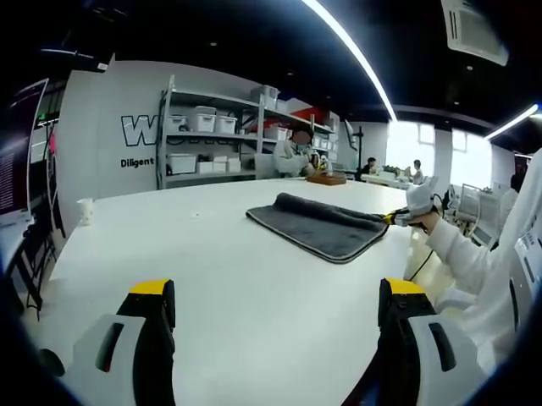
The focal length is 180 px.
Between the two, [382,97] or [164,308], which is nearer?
[164,308]

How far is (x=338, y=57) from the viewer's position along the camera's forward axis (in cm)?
234.1

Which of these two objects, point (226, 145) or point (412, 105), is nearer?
point (226, 145)

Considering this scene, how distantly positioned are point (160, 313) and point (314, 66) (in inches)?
156.65

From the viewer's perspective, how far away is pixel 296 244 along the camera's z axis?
40.7 cm

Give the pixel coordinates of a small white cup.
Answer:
(85,210)

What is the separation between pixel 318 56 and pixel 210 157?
2745 millimetres

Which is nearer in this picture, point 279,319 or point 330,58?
point 279,319

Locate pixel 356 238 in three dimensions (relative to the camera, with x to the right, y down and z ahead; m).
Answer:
(0.212, 0.090, 0.425)

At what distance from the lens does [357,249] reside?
0.36m

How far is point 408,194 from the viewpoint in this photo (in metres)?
0.37

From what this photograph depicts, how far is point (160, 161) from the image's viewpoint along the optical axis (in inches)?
85.24

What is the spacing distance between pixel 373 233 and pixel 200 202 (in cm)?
66.8

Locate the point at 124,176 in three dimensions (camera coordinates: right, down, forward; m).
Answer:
(-2.094, -0.377, 1.847)

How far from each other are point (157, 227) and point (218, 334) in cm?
39.9

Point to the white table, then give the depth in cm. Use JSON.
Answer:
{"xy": [219, 271], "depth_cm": 29.5}

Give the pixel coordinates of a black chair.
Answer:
(30, 254)

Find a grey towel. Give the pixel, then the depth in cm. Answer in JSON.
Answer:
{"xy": [322, 227], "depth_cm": 49.5}

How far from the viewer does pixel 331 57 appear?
2.38 m

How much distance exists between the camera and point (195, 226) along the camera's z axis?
480 mm

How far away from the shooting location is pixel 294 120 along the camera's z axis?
137.43 inches
